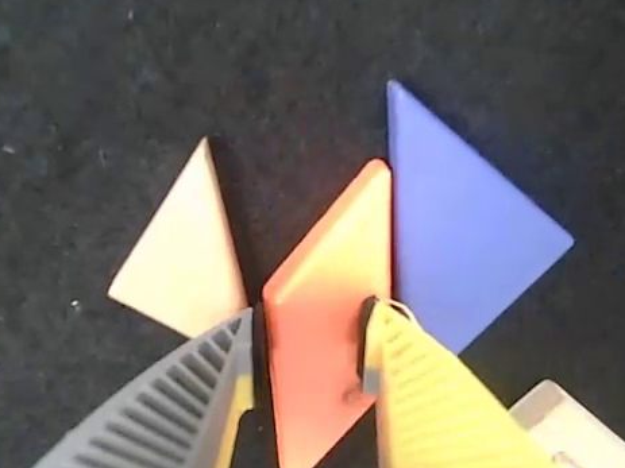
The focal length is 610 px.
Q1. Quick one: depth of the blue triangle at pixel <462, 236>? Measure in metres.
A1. The blue triangle at pixel <462, 236> sits about 0.114m away.

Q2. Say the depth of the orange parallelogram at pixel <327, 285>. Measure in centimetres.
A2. Maybe 11.5cm.

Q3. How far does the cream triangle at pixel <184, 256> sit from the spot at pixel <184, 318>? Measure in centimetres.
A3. I get 1.4cm.

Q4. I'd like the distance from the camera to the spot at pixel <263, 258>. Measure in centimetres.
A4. 12.1cm from the camera.

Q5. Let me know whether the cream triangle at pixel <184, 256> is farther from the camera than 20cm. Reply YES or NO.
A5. NO

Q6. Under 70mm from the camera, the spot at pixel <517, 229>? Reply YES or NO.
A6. NO

